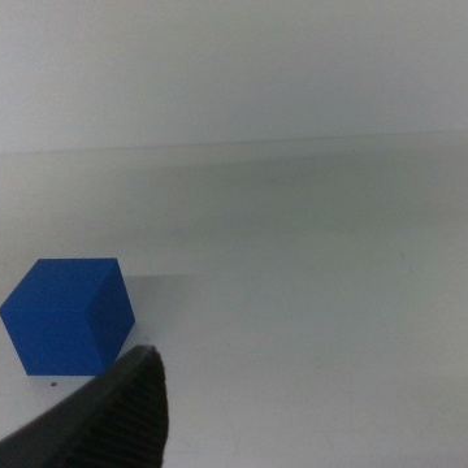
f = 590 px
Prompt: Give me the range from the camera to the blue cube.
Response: Approximately 0.316 m.

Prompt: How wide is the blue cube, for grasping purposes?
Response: Approximately 0.076 m.

